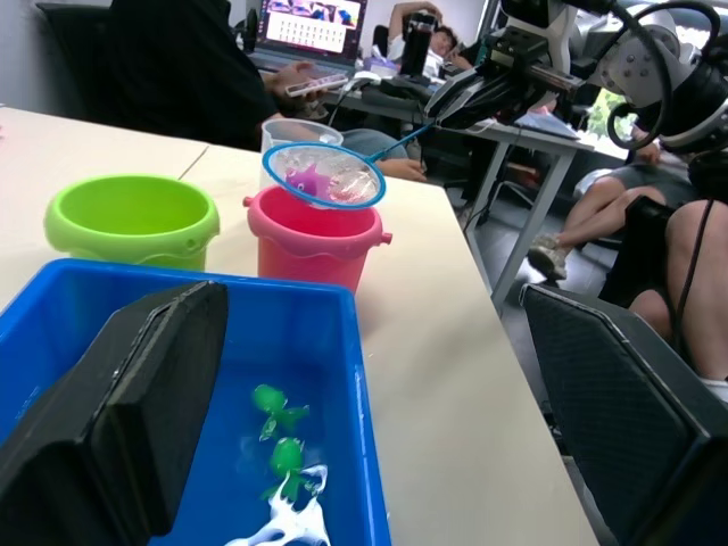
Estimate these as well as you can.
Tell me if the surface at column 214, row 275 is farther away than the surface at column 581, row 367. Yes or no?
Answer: yes
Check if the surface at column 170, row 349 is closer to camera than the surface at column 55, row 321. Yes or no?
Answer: yes
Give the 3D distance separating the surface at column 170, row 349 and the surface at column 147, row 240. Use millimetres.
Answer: 265
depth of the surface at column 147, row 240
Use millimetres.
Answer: 303
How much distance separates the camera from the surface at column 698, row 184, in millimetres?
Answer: 375
